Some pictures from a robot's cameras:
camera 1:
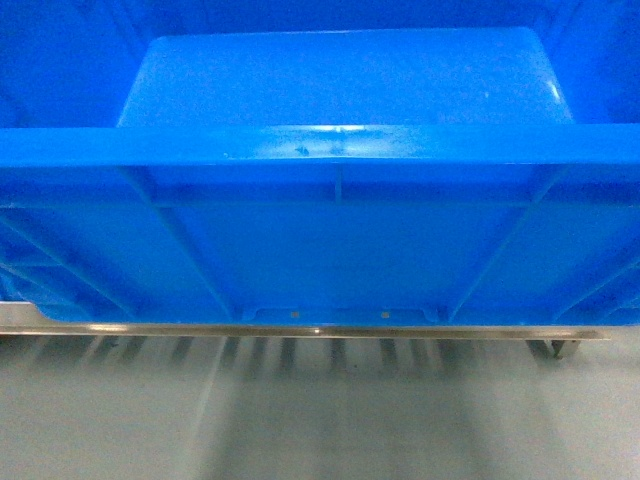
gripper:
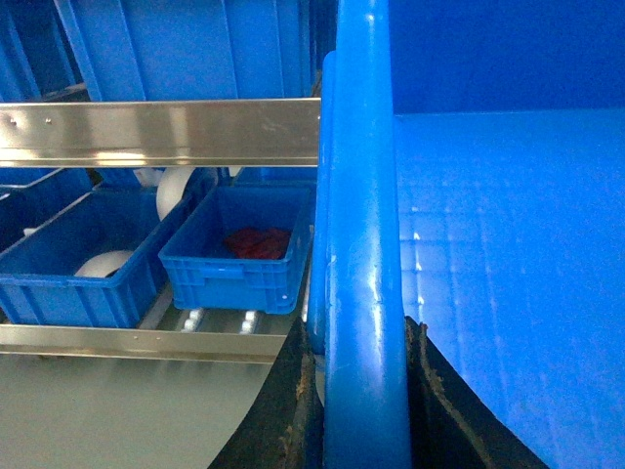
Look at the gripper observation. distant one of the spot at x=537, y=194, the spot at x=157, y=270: The spot at x=157, y=270.
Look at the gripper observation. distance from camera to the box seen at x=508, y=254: 24.6 centimetres.
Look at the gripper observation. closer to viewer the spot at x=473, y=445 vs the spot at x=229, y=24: The spot at x=473, y=445.
